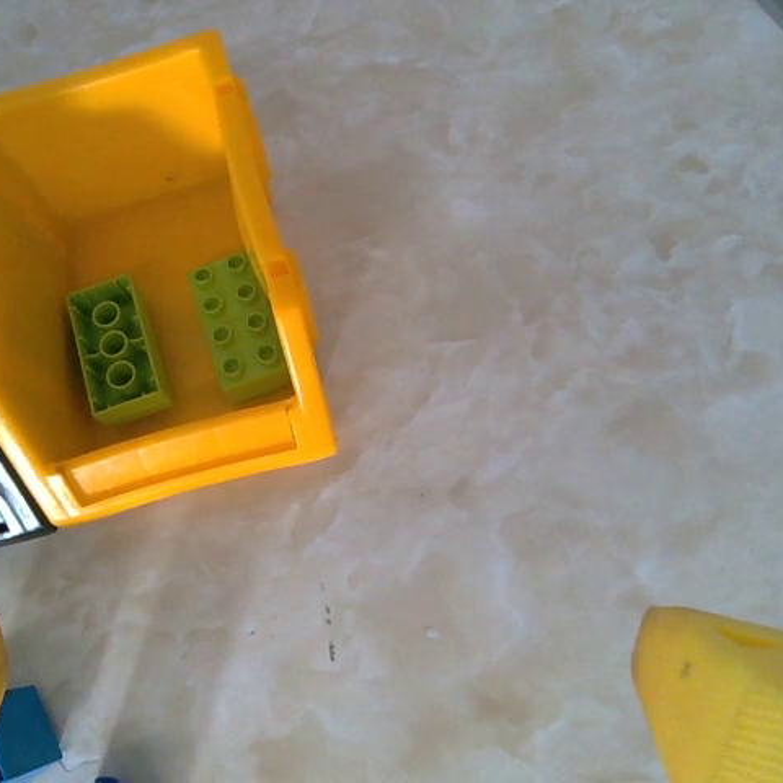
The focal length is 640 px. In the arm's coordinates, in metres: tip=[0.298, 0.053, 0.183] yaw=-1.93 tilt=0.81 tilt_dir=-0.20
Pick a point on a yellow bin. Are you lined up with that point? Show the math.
Yellow bin: at (121, 115)
Going straight down, the gripper lands at: (391, 635)
Offset right in the picture: about -0.107 m
Offset up in the picture: about 0.219 m
Picture right, in the arm's axes = (cos(yaw), sin(yaw)) = (cos(-1.93), sin(-1.93)) = (-0.352, -0.936)
Picture up, in the arm's axes = (-sin(yaw), cos(yaw)) = (0.936, -0.352)
Move = offset right * picture right + offset up * picture up = -0.107 * (-0.352, -0.936) + 0.219 * (0.936, -0.352) = (0.243, 0.023) m
Target = tip + move = (0.298, 0.053) + (0.243, 0.023) = (0.541, 0.076) m
Length of the move = sqrt(0.243^2 + 0.023^2) = 0.244 m
Lined up (within 0.02 m)? 0.244 >= 0.02, so no
